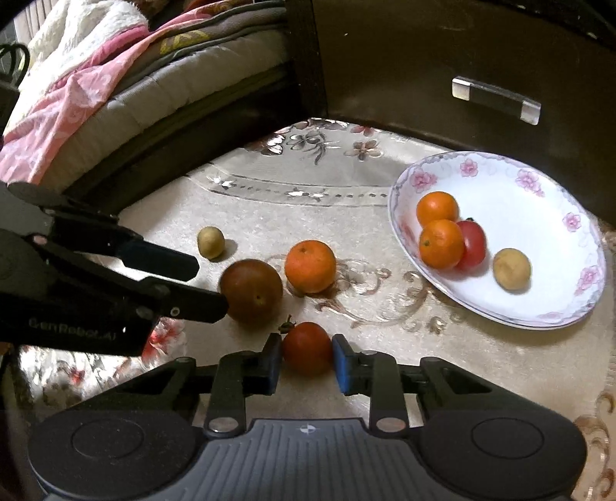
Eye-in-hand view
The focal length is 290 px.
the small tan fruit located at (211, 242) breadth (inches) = 1
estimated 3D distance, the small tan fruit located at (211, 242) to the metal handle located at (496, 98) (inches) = 11
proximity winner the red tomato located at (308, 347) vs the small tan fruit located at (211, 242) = red tomato
